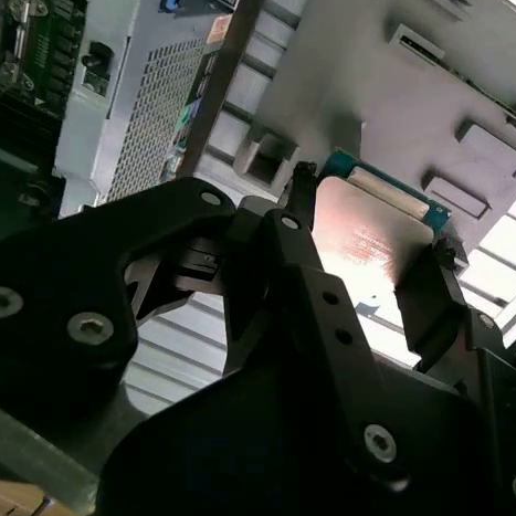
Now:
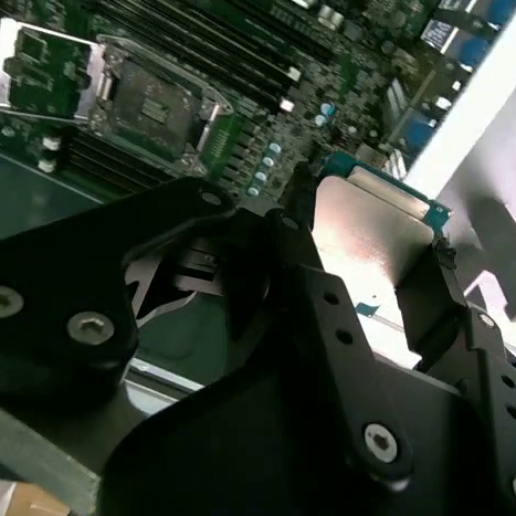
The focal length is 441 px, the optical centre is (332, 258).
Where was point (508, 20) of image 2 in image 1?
out of view
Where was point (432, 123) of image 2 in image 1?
out of view
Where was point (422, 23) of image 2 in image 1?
out of view
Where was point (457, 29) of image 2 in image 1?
out of view
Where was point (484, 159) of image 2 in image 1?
[332, 69]
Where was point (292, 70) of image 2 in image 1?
out of view
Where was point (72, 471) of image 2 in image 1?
on the gripper
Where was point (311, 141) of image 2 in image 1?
hidden
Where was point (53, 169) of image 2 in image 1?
out of view
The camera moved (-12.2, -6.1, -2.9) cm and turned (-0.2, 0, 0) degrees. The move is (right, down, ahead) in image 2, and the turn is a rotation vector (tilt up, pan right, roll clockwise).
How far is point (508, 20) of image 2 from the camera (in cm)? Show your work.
Same point in image 1: out of view, so can't triangulate
Depth ≈ 15.8 cm
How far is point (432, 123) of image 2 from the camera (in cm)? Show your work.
Same point in image 1: out of view, so can't triangulate
Depth ≈ 21.1 cm
